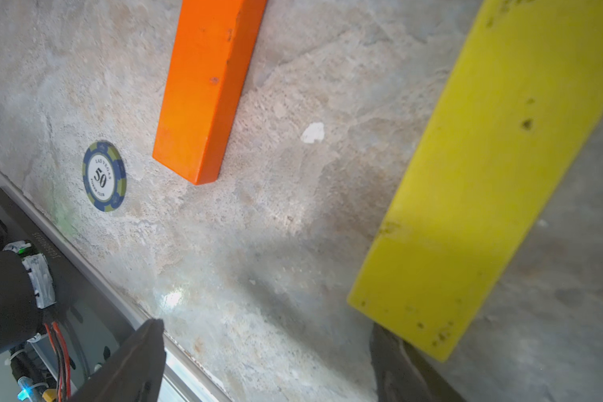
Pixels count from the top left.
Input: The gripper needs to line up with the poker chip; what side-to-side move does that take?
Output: Left by 3.9 inches
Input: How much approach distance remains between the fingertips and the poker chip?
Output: 3.2 inches
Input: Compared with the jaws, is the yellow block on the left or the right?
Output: Right
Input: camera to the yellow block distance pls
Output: 2.5 inches
